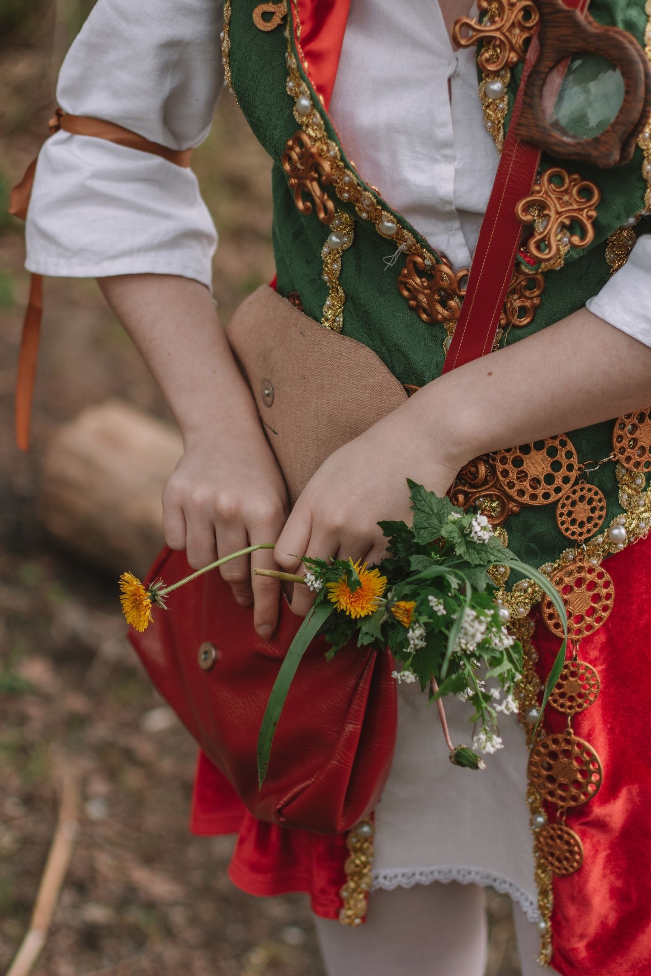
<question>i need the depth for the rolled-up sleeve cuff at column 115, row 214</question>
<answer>Depth: 85.8 centimeters.</answer>
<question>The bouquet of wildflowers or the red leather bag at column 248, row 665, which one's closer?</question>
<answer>The bouquet of wildflowers is closest.</answer>
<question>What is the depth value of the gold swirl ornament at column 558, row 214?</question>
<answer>Around 71.7 centimeters.</answer>
